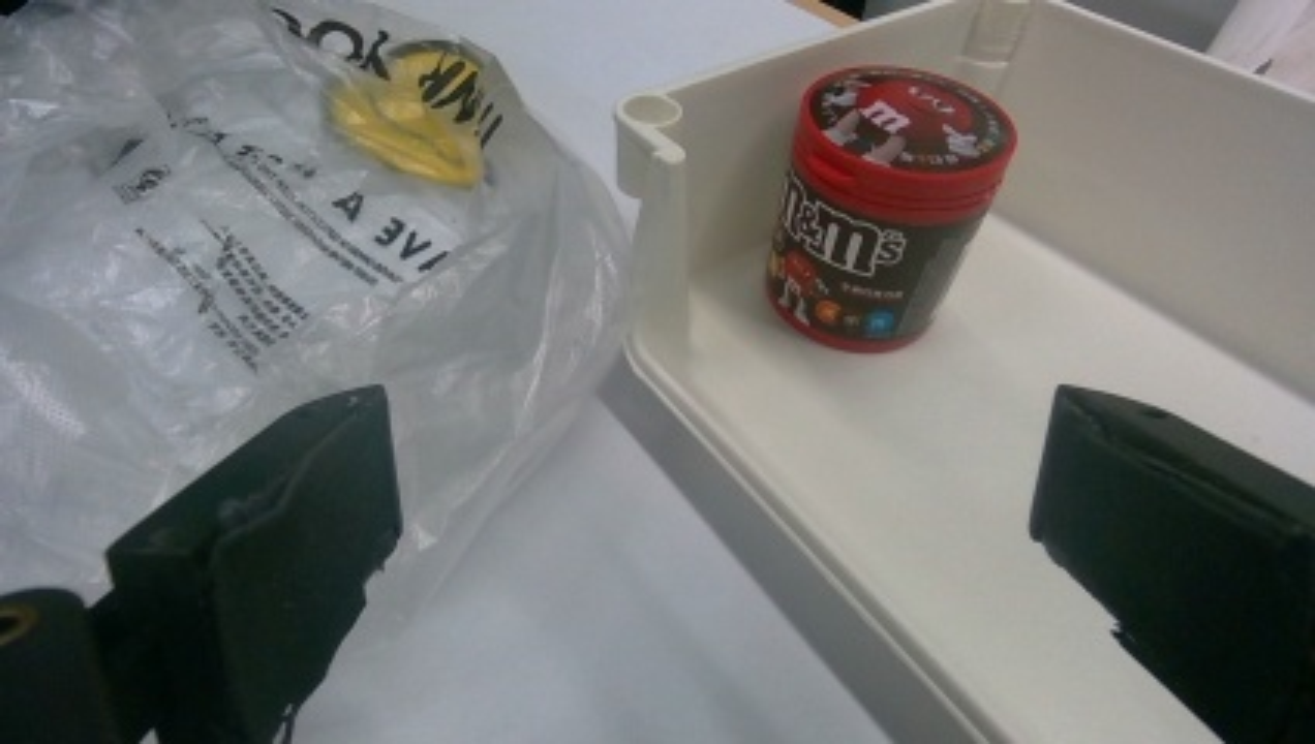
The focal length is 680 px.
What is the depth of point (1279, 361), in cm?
23.5
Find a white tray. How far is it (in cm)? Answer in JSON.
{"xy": [1130, 292], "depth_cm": 26.4}
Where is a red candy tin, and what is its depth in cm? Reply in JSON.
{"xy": [900, 153], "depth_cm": 18.7}
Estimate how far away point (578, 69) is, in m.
0.369
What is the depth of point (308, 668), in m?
0.065
